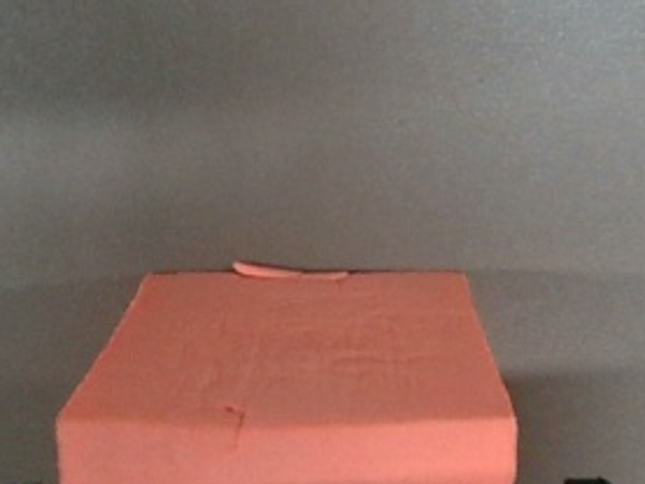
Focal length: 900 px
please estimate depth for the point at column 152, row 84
about 165 mm
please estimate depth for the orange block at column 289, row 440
about 119 mm
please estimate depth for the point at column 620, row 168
about 168 mm
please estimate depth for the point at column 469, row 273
about 175 mm
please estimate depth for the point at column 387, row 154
about 168 mm
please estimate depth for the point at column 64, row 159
about 169 mm
